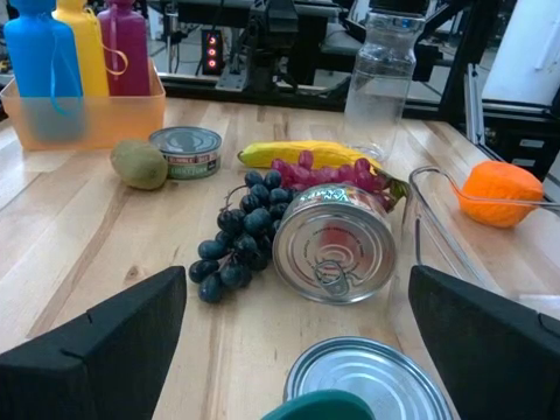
Along the image's horizontal, which way should someone push the kiwi to move it toward the banana, right or left?
Right.
Which way should the gripper drift, right or left, to bump into the kiwi?
Left.
